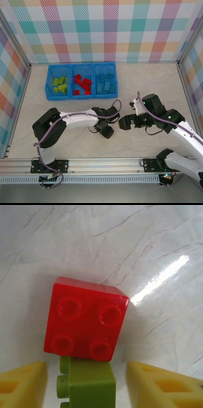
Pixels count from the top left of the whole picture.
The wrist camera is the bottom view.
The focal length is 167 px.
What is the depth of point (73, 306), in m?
0.067
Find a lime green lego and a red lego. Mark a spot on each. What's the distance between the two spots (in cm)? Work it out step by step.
Lime green lego: at (88, 386), depth ≈ 6.5 cm
Red lego: at (85, 323), depth ≈ 7.0 cm
Difference across the image ≈ 2.4 cm
Depth difference = 7.0 − 6.5 = 0.5 cm
Total distance = √(difference across the image² + depth difference²) = √(2.4² + 0.5²) = 2.5 cm
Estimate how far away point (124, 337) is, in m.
0.095
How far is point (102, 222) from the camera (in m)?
0.076
